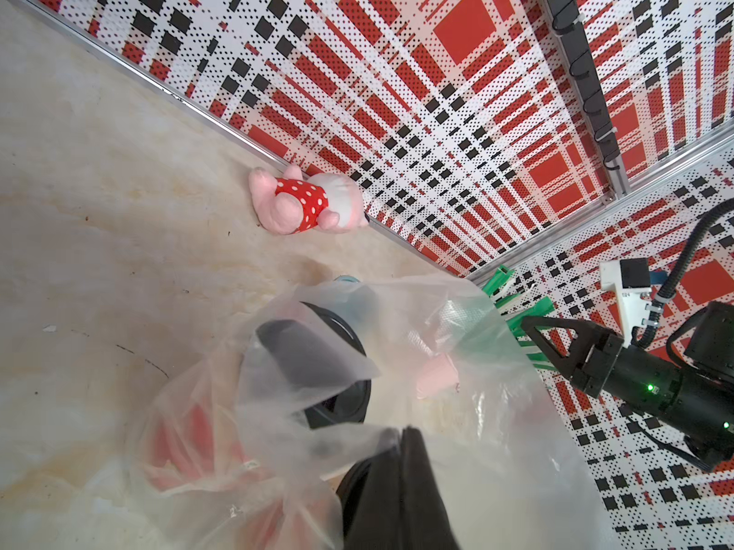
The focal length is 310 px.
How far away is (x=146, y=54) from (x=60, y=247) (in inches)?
12.42

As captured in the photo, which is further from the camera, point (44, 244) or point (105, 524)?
point (44, 244)

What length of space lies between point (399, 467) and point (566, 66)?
1.964 ft

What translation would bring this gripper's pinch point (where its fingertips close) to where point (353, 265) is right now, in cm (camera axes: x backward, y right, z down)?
(-46.1, -3.2, -6.5)

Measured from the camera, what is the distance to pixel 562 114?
547 mm

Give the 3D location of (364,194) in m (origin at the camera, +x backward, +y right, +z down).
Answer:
(-0.692, -0.003, -0.168)

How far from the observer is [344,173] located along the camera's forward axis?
2.119 feet

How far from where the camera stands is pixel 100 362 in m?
0.27

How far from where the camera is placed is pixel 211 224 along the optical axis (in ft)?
1.30

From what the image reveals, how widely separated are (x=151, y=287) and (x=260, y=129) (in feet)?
1.13

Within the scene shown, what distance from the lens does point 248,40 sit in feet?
1.48

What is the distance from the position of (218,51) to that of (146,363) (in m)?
0.41

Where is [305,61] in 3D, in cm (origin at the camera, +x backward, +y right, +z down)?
(-47.2, -8.9, -30.0)

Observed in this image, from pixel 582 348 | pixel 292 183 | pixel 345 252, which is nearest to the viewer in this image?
pixel 582 348

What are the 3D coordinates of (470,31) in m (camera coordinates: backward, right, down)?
(-0.442, 0.156, -0.339)

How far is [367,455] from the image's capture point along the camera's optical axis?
0.09 m

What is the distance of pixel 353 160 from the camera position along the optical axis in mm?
621

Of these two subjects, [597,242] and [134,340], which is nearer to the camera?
[134,340]

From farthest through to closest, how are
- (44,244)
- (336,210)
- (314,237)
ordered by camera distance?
1. (314,237)
2. (336,210)
3. (44,244)

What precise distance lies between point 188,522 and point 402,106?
571mm

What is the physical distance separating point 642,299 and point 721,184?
56.7 cm

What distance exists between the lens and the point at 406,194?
2.289 feet

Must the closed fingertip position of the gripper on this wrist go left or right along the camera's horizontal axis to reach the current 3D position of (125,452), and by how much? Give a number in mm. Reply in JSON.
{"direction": "left", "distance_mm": 190}

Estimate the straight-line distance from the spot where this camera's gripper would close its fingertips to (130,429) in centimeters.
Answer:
26.1

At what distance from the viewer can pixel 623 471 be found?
57.2cm

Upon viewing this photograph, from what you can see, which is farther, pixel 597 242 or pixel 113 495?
pixel 597 242

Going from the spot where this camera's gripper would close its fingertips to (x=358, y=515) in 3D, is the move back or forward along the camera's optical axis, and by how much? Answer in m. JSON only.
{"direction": "back", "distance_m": 0.031}
